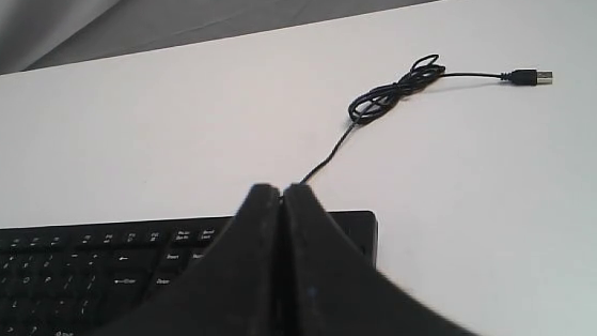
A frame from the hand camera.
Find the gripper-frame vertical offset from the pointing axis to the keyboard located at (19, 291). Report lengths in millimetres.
181 mm down.
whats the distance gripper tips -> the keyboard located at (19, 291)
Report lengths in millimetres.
326 mm.
